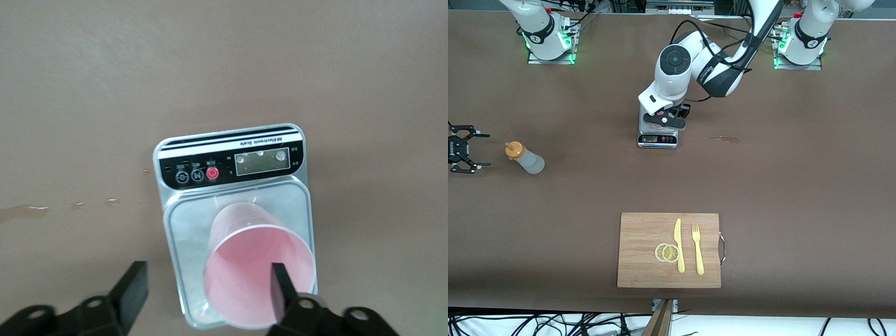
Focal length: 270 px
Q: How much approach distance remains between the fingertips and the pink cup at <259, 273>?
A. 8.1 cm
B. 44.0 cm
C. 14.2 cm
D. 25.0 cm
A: A.
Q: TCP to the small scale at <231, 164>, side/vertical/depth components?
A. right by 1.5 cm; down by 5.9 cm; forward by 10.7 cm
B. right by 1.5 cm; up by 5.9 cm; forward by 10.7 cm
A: B.
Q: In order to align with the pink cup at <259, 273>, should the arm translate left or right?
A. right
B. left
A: A.
